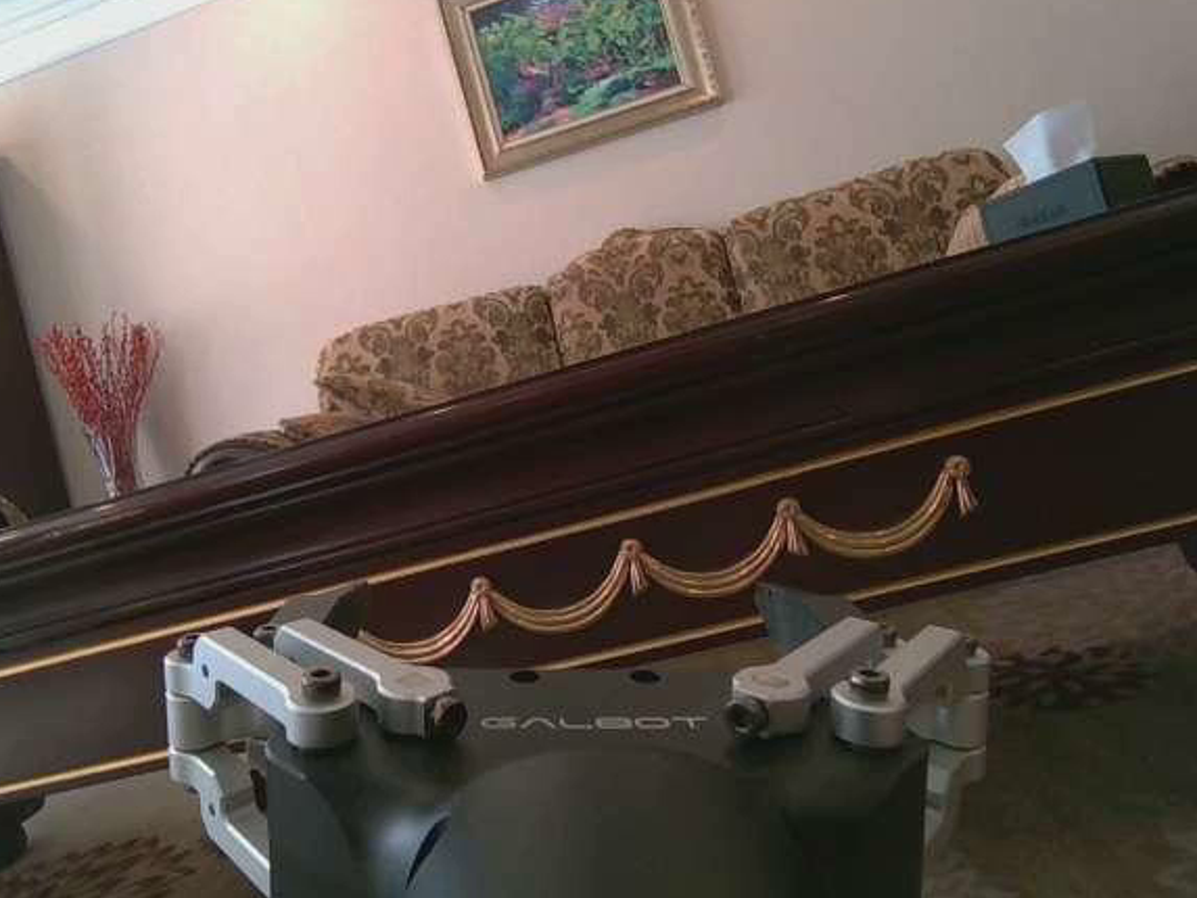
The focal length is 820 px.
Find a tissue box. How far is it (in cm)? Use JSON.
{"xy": [1062, 193], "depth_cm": 82.1}
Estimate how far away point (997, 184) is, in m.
2.120
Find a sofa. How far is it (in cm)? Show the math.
Location: (661, 291)
Edges: (316, 378), (1008, 179)
Apparent size = sqrt((1008 - 316)^2 + (378 - 179)^2) = 720 px
Physical size: about 199.3 cm
Distance = focal length * physical size / apparent size = 820 * 199.3 / 720 = 227.0 cm
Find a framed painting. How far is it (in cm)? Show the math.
Location: (577, 40)
Edges: (460, 83), (696, 4)
Apparent size = sqrt((696 - 460)^2 + (83 - 4)^2) = 249 px
Physical size: about 79.4 cm
Distance = focal length * physical size / apparent size = 820 * 79.4 / 249 = 261.5 cm
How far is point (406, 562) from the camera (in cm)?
58.7
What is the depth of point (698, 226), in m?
2.586
